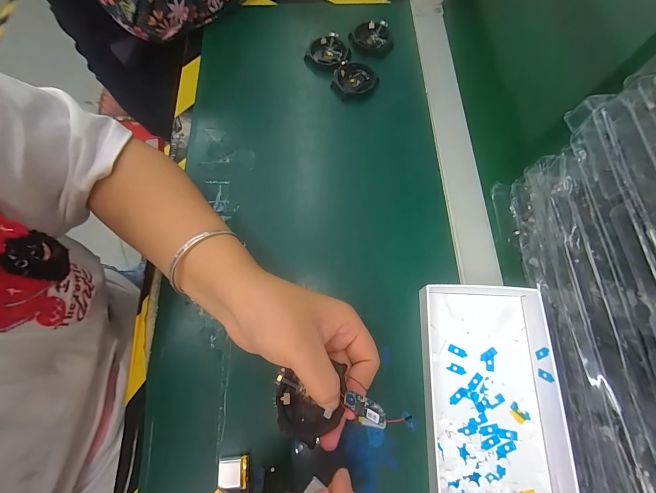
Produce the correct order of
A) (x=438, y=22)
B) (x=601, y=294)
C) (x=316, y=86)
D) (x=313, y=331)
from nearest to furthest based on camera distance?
(x=313, y=331)
(x=601, y=294)
(x=316, y=86)
(x=438, y=22)

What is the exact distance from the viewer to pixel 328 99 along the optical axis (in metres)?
0.355

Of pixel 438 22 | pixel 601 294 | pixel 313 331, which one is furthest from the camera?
pixel 438 22

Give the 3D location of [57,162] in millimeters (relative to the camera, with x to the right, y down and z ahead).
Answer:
(-199, -61, 216)

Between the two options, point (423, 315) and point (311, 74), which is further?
point (311, 74)

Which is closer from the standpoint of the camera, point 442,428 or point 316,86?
point 442,428

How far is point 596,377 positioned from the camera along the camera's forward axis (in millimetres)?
210

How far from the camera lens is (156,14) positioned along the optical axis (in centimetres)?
35.0

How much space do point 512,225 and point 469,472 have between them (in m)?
0.229

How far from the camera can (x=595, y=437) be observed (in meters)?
0.216

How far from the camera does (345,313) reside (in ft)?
0.699

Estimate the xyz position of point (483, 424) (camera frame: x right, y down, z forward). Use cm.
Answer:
(12.9, 14.8, 24.4)

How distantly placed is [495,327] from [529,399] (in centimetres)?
6.2

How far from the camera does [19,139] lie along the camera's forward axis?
7.63 inches

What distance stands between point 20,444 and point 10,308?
96mm

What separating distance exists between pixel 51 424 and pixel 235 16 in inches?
18.86

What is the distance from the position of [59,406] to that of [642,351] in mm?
420

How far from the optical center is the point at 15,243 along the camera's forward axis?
0.590 ft

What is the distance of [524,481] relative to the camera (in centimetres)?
23.0

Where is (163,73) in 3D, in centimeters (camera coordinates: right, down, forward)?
(-29.2, -30.8, 52.2)

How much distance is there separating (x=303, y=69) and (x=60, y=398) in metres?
0.412

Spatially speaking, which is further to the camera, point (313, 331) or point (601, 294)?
point (601, 294)

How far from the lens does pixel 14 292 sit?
0.185 meters
